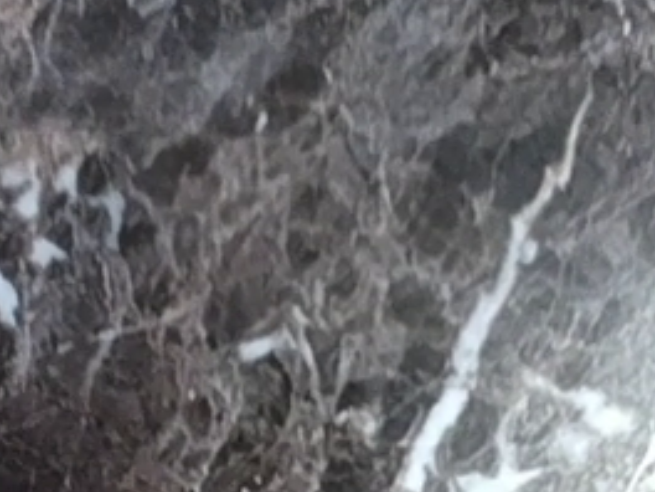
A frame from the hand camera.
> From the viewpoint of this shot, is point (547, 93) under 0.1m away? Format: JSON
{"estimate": false}
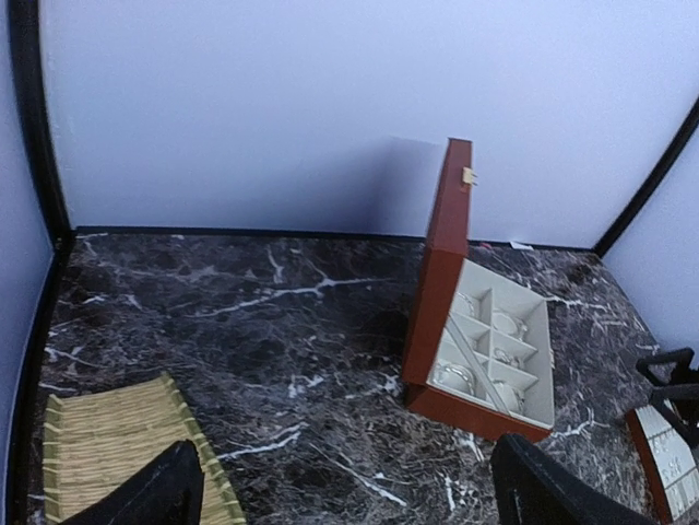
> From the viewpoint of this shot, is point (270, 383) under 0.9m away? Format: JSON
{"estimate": true}
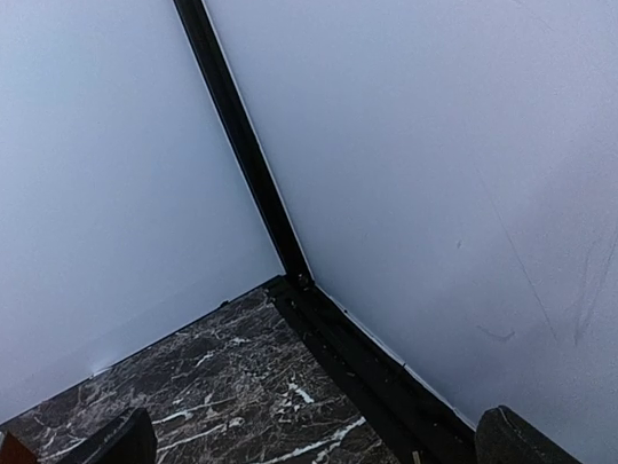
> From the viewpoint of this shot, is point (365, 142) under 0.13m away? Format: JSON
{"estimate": false}
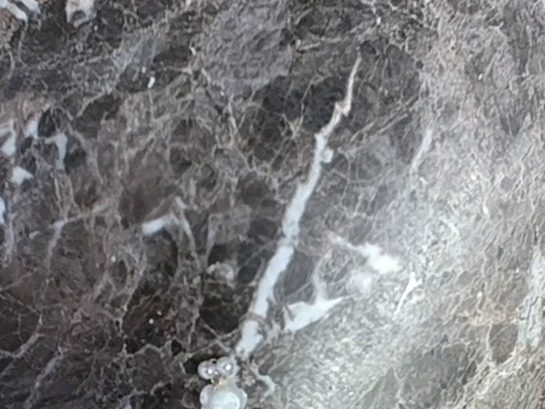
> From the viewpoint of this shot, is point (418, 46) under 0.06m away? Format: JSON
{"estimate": false}
